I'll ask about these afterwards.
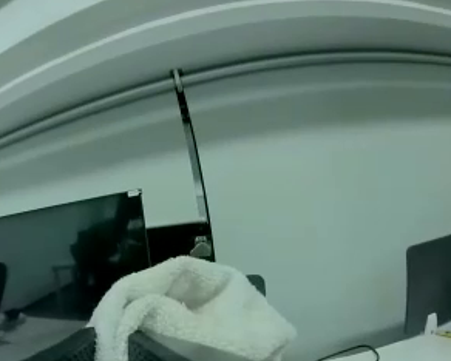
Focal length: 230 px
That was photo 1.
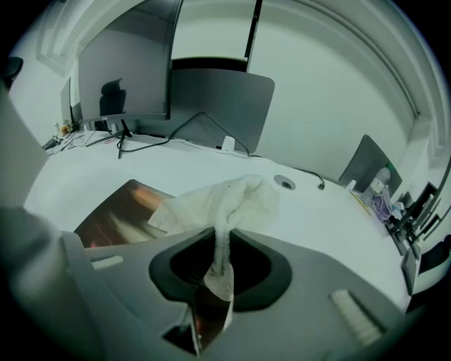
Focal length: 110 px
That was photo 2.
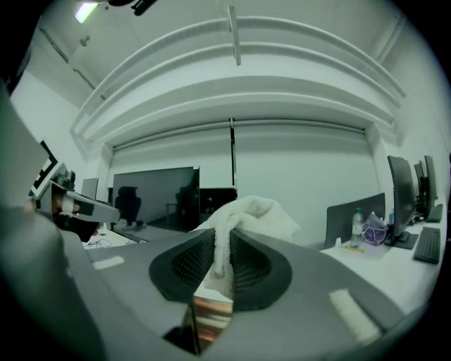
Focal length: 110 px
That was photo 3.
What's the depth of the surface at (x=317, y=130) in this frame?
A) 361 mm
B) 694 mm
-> B
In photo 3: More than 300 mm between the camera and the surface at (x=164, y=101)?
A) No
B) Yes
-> B
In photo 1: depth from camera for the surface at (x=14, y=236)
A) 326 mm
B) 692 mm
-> A
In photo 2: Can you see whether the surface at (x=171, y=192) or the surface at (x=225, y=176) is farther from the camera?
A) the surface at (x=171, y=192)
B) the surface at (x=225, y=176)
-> B
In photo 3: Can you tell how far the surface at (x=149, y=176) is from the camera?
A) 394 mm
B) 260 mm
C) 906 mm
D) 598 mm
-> A
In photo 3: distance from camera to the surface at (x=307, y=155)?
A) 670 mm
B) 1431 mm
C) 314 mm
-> A
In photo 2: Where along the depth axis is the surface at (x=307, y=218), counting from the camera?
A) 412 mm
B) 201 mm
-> B
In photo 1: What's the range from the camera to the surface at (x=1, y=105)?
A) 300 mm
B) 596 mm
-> B
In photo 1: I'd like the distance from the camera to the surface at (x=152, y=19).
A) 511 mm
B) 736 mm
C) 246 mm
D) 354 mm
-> B
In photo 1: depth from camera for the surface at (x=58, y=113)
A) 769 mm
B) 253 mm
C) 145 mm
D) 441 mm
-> A
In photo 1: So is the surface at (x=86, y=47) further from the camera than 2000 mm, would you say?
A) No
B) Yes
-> A
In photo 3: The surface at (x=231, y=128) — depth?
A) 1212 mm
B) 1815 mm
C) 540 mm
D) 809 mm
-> D
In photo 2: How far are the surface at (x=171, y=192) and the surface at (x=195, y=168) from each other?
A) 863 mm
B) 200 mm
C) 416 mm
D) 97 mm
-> D
